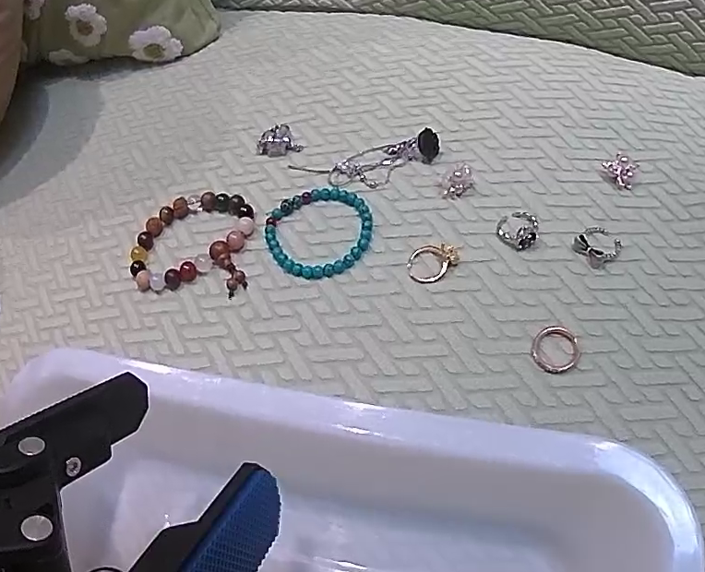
<question>The tray at <655, 519> and the surface at <626, 536>: distance? Use centimetres. Leave out the unit.</question>
<answer>2.1</answer>
<question>Is the separation between the tray at <655, 519> and the camera under 20 centimetres? Reply YES or NO.</question>
<answer>YES</answer>
<question>Along the viewing direction, how far away is the surface at <203, 554>? Use centimetres. Leave out the unit.</question>
<answer>8.5</answer>
<question>Depth estimate for the surface at <534, 434>, please. Use centimetres. Leave out the unit.</question>
<answer>15.5</answer>
<question>What's the depth to the surface at <561, 559>? Use centimetres. Leave out the unit.</question>
<answer>18.7</answer>
<question>In this picture, how far from the camera is the surface at <515, 354>? Use centimetres. Leave out the unit.</question>
<answer>23.8</answer>
